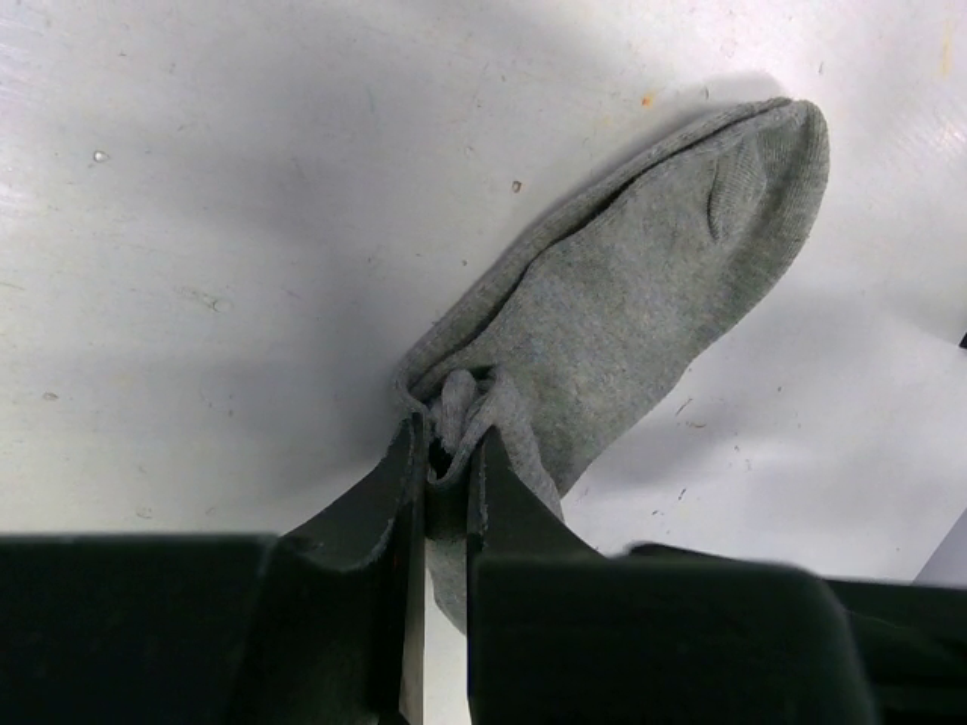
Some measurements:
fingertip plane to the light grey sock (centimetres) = 4.2
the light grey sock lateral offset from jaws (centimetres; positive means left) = -3.8
